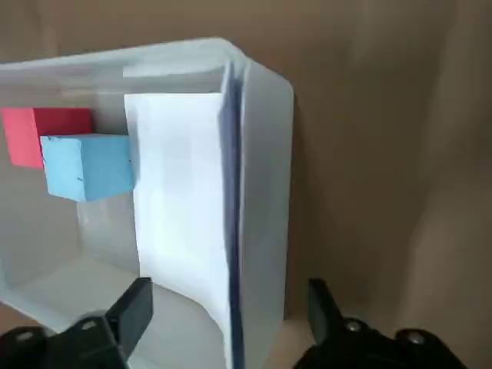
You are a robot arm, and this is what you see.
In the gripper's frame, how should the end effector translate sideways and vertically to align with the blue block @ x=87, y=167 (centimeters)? left 14.4 / up 5.5
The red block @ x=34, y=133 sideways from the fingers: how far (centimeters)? left 20.7
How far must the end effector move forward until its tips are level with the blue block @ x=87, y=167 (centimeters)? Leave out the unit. 12.8
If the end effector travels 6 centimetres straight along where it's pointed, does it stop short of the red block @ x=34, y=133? Yes.
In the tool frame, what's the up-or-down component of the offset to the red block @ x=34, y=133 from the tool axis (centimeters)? up 8.8
